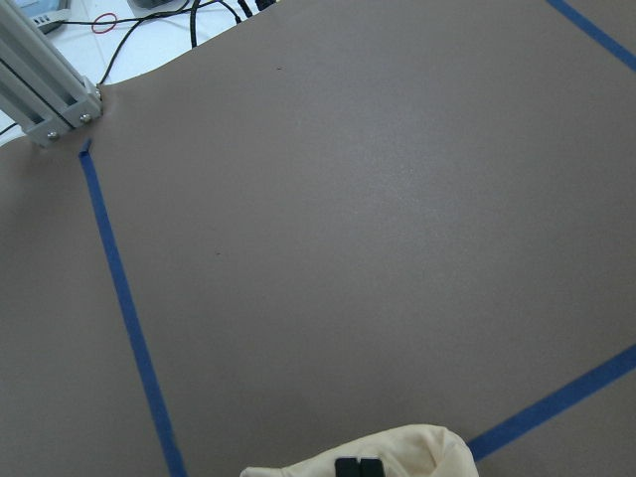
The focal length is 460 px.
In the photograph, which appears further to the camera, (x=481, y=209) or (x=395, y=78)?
(x=395, y=78)

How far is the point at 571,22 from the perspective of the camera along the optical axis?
35.2 centimetres

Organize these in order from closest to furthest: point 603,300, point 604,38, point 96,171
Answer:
point 603,300 < point 604,38 < point 96,171

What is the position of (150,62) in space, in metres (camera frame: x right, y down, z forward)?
(-0.224, -0.232, 0.609)

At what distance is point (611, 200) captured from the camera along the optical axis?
11.26 inches

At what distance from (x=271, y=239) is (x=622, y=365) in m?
0.22

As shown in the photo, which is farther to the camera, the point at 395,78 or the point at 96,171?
the point at 96,171

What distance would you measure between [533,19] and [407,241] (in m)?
0.21

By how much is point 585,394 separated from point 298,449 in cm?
15.9

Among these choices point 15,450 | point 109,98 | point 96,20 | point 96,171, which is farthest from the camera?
point 96,20

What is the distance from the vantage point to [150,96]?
419 mm

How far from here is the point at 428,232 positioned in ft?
1.00

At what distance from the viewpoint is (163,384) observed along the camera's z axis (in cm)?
29.8

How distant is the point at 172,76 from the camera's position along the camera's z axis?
426mm

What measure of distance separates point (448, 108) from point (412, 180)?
0.07m

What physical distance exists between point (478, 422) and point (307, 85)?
28.1 centimetres

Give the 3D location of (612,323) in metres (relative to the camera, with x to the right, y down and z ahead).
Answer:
(0.164, 0.048, 0.256)

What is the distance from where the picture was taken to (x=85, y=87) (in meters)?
0.40

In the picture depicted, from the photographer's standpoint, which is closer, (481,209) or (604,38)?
(481,209)

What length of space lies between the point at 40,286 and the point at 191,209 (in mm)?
131

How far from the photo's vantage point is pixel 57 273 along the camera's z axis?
1.167 feet

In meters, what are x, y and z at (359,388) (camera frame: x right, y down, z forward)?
(0.023, 0.089, 0.270)

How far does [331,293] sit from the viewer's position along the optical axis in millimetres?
300
